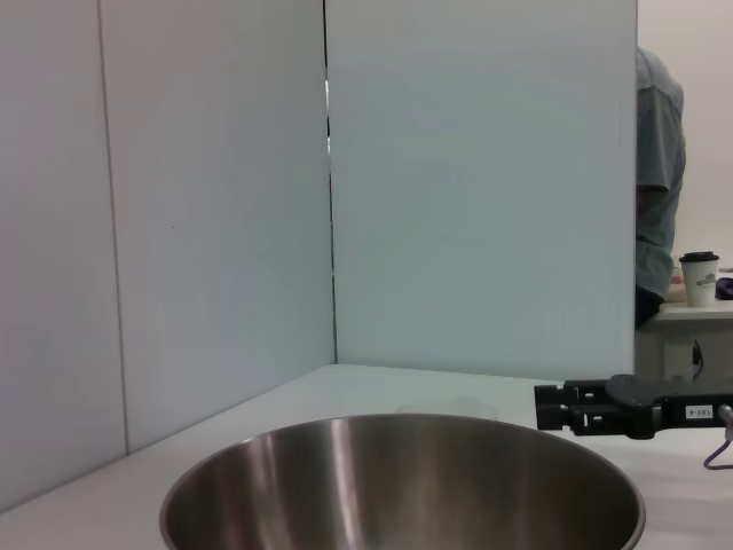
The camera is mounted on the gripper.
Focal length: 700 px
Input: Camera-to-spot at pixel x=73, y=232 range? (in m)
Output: 0.586m
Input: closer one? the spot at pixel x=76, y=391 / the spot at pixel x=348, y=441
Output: the spot at pixel x=348, y=441
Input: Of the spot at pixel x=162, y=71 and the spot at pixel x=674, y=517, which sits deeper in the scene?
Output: the spot at pixel x=162, y=71
